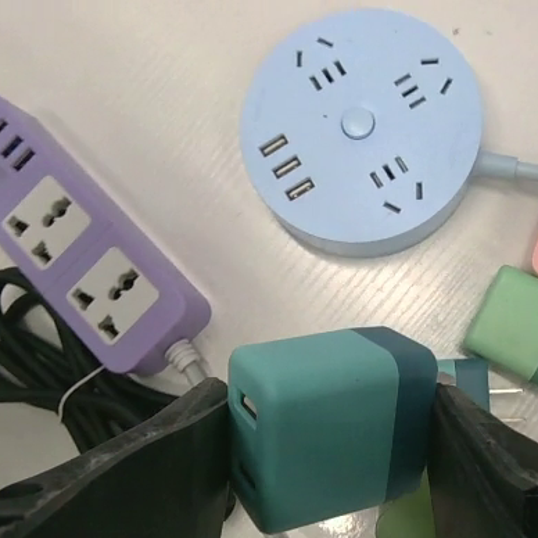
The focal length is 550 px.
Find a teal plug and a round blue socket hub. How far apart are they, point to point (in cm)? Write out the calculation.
Teal plug: pixel (332, 408), depth: about 11.5 cm
Round blue socket hub: pixel (362, 118), depth: about 23.5 cm
Offset in the image plane: about 10.8 cm
Depth offset = 23.5 - 11.5 = 12.0 cm
Distance = sqrt(offset in the image plane^2 + depth offset^2) = sqrt(10.8^2 + 12.0^2) = 16.1 cm
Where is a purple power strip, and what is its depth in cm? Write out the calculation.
Position in the image: (110, 283)
Opposite edges: (23, 272), (105, 194)
Apparent span = sqrt((105 - 23)^2 + (272 - 194)^2) = 113 px
Real span: about 5.2 cm
Depth = focal length * real span / apparent span = 550 * 5.2 / 113 = 25.3 cm
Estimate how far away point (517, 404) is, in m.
0.25
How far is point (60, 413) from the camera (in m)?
0.24
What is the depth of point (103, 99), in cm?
28.5
